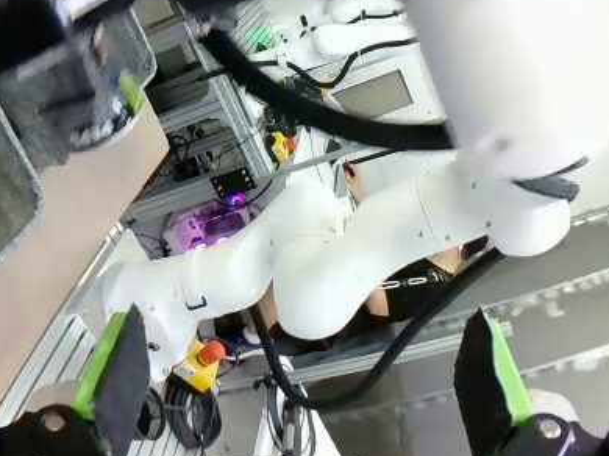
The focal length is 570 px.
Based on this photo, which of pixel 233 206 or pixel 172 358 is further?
pixel 233 206

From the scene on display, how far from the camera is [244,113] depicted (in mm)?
1819

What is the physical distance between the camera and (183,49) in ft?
5.890

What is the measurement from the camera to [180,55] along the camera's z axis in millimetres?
1839

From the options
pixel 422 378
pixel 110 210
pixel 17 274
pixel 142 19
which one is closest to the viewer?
pixel 17 274

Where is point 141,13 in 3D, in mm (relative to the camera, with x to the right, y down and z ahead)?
(-513, -674, 1652)

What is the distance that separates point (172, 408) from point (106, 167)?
46.9 cm

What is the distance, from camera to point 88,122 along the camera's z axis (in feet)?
0.879

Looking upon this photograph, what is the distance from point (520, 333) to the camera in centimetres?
310.2

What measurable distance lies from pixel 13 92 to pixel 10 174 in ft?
0.323

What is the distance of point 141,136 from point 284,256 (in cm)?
29.9

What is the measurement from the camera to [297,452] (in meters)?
1.148

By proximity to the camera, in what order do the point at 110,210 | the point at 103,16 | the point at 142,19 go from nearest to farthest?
the point at 103,16, the point at 110,210, the point at 142,19

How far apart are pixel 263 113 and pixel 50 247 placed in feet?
4.636

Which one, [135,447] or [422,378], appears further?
[422,378]

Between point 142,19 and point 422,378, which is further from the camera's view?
point 422,378

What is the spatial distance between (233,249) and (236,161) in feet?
4.203

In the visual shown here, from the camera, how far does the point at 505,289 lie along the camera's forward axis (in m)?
3.421

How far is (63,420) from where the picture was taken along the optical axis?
0.328 ft

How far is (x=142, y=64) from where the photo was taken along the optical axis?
766mm

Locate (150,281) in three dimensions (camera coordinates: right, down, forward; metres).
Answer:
(-0.240, 0.087, 0.867)

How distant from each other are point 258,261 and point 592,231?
3.370 meters

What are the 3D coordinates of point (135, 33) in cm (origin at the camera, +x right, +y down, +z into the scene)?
(-23.9, -27.3, 74.5)
